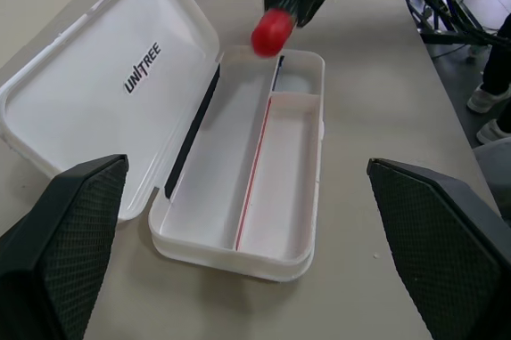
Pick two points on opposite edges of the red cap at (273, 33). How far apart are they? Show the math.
True span ≈ 2.0 cm
Endpoints: (258, 24), (285, 41)
Span in the image = √((285 − 258)² + (41 − 24)²) = 32 px
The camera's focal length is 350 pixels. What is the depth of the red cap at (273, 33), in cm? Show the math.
Depth = focal length × true span / span in the image = 350 × 2.0 / 32 = 21.9 cm
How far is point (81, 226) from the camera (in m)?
0.069
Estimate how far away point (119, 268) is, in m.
0.187
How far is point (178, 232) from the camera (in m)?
0.201
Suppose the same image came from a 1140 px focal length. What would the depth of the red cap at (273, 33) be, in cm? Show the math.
Depth = focal length × true span / span in the image = 1140 × 2.0 / 32 = 71.2 cm
